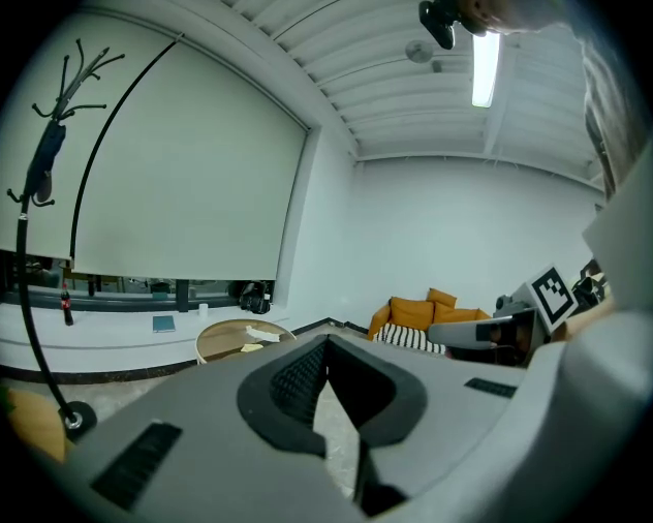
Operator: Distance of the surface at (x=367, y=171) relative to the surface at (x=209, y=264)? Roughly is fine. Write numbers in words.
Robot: two hundred forty-seven centimetres
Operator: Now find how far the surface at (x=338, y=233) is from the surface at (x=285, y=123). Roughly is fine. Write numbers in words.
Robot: one hundred fifty-three centimetres
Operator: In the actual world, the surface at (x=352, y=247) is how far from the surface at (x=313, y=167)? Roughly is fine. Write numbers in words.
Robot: one hundred twenty-three centimetres
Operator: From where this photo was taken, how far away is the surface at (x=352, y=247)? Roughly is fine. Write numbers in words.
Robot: two hundred thirty-one centimetres
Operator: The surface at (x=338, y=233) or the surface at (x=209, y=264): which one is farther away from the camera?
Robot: the surface at (x=338, y=233)
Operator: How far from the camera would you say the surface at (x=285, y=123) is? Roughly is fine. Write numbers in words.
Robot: one hundred thirty-five centimetres
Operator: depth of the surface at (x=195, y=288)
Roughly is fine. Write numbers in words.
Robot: one hundred twenty-nine centimetres
